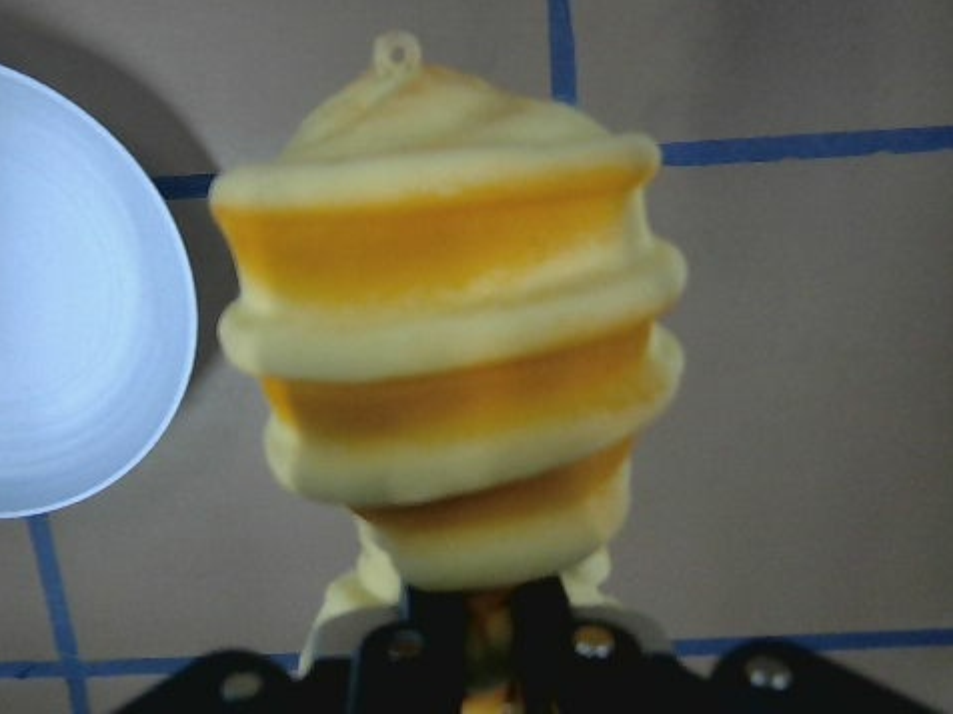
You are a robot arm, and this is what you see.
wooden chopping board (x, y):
Wooden chopping board not visible.
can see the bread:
1.
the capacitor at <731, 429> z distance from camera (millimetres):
Not in frame.
